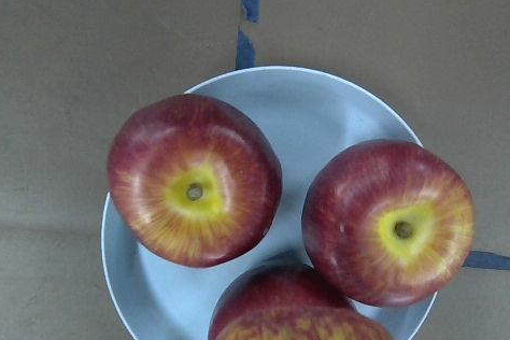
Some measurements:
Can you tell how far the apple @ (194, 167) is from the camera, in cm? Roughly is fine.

The depth is 20 cm.

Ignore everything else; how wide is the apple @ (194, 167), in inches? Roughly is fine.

My estimate is 3 in.

